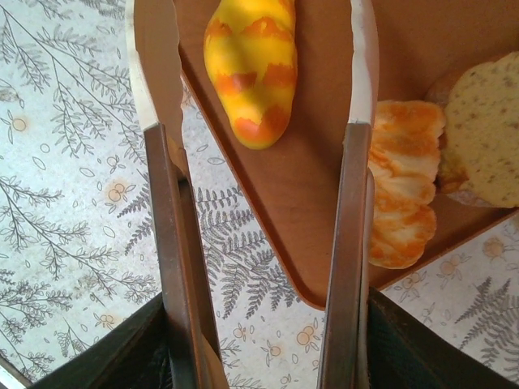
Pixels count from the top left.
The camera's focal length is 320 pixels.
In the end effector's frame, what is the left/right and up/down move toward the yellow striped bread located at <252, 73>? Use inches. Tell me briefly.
Go 0.3in to the left and 2.1in up.

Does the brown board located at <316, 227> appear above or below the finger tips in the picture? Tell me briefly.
In the picture, the brown board located at <316, 227> is above the finger tips.

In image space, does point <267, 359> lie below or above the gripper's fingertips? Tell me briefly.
In the shot, point <267, 359> is below the gripper's fingertips.

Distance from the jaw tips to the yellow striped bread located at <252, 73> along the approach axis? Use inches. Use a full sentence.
Projected onto the approach axis, the distance from the fingertips to the yellow striped bread located at <252, 73> comes to 5.1in.

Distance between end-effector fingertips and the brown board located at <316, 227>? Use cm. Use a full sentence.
From the end effector fingertips to the brown board located at <316, 227> it is 15.0cm.

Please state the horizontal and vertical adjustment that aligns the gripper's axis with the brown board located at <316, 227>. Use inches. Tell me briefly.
Move 1.6in to the right and 2.2in down.

